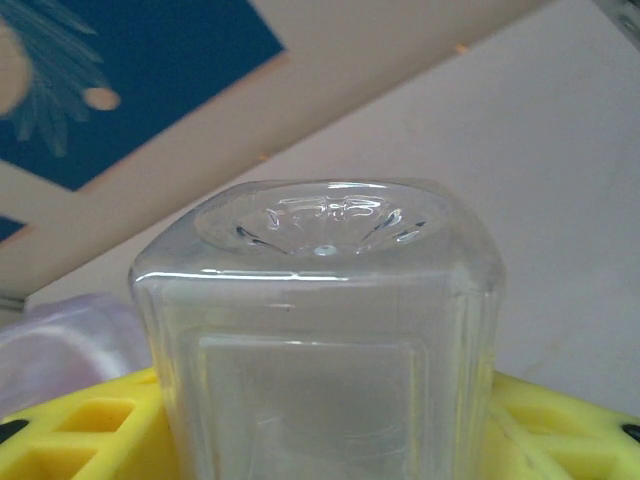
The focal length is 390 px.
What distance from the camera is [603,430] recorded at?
0.063m

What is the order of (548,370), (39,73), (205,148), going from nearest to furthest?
(548,370) < (39,73) < (205,148)

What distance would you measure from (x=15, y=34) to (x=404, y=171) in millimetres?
460

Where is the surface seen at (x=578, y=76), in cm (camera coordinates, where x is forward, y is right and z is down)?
(43.0, 28.8, -18.1)

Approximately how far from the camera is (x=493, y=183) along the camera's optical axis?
1.429 ft

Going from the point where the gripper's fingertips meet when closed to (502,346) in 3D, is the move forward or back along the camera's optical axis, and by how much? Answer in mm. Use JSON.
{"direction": "forward", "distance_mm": 281}

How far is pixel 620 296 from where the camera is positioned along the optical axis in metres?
0.344

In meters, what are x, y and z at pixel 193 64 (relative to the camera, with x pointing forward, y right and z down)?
(0.484, -0.154, -0.218)

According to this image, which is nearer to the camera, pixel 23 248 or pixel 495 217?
pixel 495 217

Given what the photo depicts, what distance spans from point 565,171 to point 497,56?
0.182m

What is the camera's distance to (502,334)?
0.380 m

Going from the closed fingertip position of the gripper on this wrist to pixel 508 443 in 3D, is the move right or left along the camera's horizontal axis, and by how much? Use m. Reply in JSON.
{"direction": "right", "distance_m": 0.029}

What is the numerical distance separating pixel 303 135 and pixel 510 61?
30.0 cm

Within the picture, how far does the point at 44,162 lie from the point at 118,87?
0.610 ft

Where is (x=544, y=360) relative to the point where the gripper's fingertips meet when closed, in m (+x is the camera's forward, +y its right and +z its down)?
(0.261, 0.205, 0.076)

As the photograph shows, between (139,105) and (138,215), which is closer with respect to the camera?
(139,105)

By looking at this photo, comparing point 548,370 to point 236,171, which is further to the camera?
point 236,171

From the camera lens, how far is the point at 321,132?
58.8 centimetres

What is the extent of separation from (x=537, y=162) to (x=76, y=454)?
1.532 feet

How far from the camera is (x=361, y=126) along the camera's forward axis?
0.554 meters

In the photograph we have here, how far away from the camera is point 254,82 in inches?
20.55

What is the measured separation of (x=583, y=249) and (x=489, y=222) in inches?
3.54

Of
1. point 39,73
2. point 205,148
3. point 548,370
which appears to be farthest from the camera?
point 205,148

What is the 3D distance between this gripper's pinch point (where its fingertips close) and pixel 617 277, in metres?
0.371

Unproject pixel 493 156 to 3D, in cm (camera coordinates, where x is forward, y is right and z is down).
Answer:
(44.6, 20.0, -9.5)

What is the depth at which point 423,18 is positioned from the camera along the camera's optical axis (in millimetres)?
486

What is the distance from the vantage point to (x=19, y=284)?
83.5 cm
